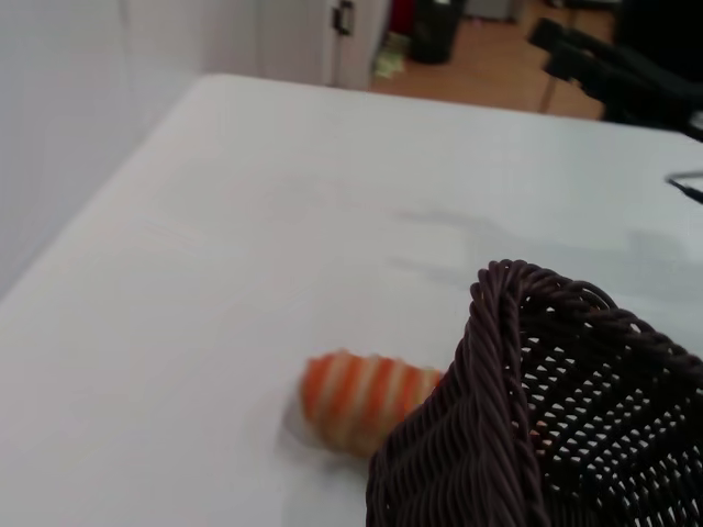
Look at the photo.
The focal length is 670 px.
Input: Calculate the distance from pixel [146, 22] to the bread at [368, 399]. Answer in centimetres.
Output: 55.2 centimetres.
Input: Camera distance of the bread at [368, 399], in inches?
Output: 18.6 inches.
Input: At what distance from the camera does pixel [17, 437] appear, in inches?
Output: 19.3 inches.
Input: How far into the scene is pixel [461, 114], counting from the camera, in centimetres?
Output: 94.5 centimetres.
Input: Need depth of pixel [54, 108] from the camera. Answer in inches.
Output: 25.2 inches.
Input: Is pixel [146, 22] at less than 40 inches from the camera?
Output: Yes.
